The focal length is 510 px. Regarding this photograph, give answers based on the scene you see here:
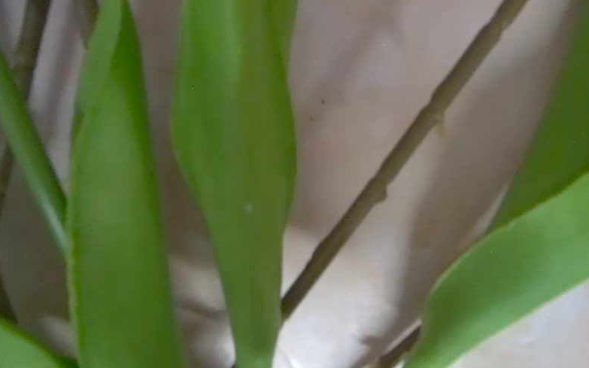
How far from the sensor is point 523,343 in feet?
0.447

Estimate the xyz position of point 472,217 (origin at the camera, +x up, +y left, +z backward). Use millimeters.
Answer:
(-7, -45, -127)

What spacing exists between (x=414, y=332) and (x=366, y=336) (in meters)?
0.012

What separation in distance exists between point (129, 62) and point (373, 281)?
0.250 ft

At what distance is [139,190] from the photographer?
9.3 centimetres

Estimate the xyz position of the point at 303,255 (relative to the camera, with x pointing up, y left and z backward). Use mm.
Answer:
(-16, -2, -126)

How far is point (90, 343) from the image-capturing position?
97 millimetres

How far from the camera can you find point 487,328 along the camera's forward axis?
11.1 centimetres

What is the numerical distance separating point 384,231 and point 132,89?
6.8 centimetres

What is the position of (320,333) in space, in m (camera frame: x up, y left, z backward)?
(-0.035, -0.007, -0.130)

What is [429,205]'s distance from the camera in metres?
0.126

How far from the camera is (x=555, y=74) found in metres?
0.121

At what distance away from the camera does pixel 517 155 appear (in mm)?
125

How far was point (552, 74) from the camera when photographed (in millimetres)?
121

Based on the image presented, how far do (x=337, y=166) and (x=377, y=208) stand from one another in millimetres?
14

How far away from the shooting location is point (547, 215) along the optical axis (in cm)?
10.2
